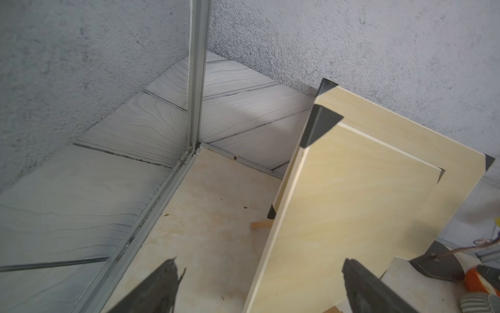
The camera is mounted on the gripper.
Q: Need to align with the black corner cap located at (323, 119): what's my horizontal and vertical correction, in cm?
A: 5.9 centimetres right, then 5.3 centimetres up
